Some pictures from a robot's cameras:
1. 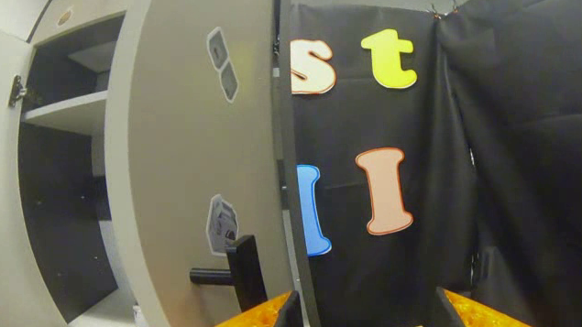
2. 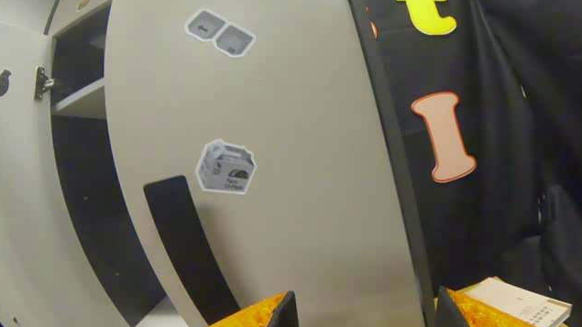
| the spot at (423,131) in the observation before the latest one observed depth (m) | 0.887 |
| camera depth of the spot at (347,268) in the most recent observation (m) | 0.266 |
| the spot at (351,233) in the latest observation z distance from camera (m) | 0.266 |
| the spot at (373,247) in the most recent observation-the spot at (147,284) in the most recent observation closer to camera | spot at (373,247) in the most recent observation |
